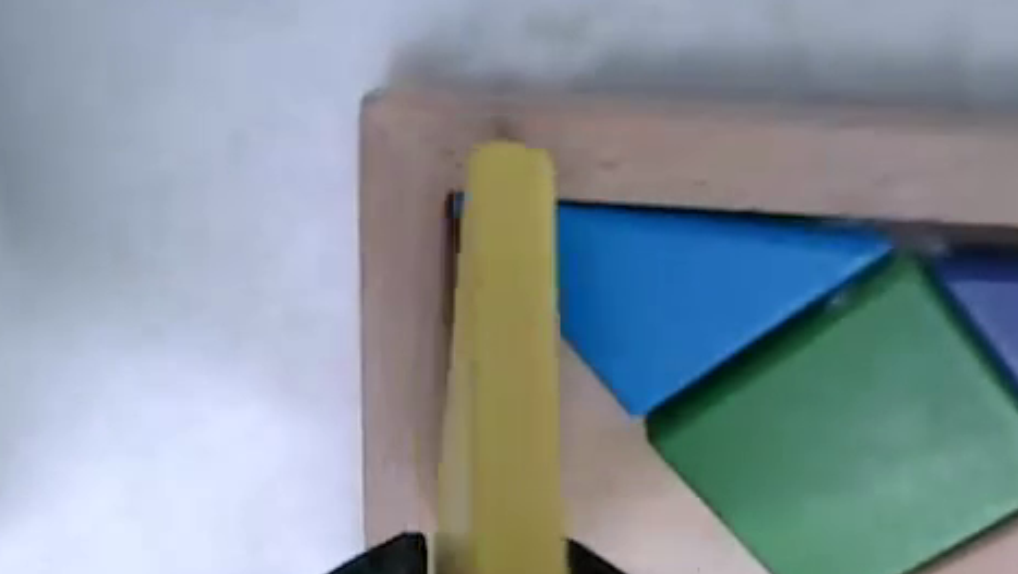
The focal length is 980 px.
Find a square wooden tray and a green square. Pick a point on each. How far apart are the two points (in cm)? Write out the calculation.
Square wooden tray: at (923, 175), depth: about 10.8 cm
Green square: at (859, 444), depth: about 12.1 cm
Difference in the image plane: about 3.0 cm
Depth difference = 12.1 - 10.8 = 1.3 cm
Total distance = sqrt(difference in the image plane^2 + depth difference^2) = sqrt(3.0^2 + 1.3^2) = 3.3 cm
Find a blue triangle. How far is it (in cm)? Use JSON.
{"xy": [670, 291], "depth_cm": 11.7}
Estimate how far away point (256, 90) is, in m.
0.119
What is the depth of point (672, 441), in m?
0.124
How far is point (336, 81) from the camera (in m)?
0.117
